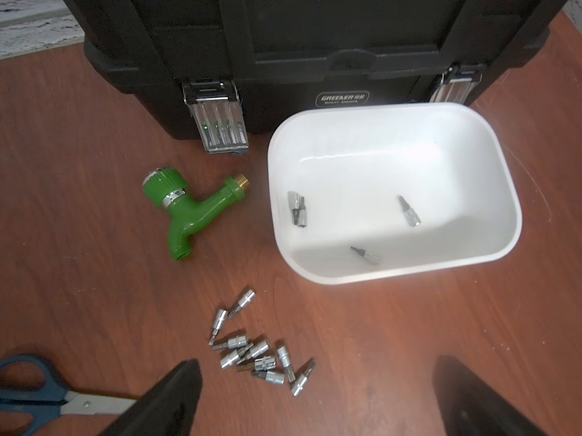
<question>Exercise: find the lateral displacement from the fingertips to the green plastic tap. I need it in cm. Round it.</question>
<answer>Roughly 14 centimeters left for the green plastic tap.</answer>
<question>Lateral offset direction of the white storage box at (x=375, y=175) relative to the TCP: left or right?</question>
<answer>The white storage box? right.</answer>
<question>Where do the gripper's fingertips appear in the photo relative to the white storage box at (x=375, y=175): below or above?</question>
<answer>In the photo, the gripper's fingertips are below the white storage box at (x=375, y=175).</answer>
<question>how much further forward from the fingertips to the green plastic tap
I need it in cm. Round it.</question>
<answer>I'd say 18 centimeters.</answer>
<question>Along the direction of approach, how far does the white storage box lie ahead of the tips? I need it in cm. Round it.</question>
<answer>25 centimeters forward.</answer>
